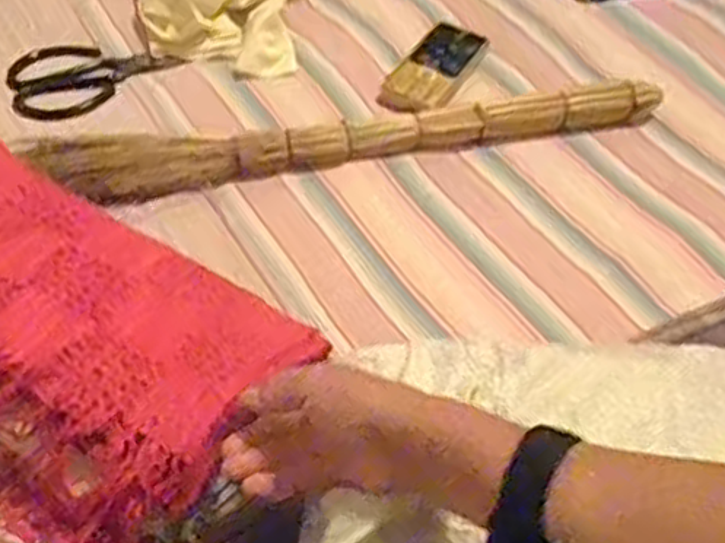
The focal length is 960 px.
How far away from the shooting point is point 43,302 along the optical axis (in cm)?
66.3

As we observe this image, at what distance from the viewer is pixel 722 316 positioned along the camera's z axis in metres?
0.746

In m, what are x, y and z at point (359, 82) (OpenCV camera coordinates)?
(-0.005, -0.172, 0.901)

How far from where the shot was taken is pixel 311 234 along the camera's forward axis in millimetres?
798

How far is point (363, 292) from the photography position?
761 millimetres

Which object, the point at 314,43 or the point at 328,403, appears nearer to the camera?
the point at 328,403

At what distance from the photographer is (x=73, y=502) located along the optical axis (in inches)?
24.17

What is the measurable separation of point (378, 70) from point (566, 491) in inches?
21.21

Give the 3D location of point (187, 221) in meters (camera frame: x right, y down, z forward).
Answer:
(-0.146, -0.042, 0.792)

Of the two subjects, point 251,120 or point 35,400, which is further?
point 251,120

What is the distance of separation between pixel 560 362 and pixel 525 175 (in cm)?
25.0

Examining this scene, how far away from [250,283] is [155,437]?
214 millimetres

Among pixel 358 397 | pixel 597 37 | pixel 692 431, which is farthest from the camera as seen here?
pixel 597 37

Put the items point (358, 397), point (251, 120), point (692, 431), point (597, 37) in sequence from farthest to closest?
point (597, 37)
point (251, 120)
point (692, 431)
point (358, 397)

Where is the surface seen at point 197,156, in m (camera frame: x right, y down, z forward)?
(-0.140, -0.097, 0.810)

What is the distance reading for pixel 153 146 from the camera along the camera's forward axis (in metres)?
0.801

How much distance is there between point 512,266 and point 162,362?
297 millimetres

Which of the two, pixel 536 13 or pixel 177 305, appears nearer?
pixel 177 305

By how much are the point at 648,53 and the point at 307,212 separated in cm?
37.8

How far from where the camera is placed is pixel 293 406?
551 millimetres

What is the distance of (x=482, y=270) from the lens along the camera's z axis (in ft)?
2.533

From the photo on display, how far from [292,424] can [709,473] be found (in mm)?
224

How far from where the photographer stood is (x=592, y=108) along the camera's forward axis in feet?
2.880
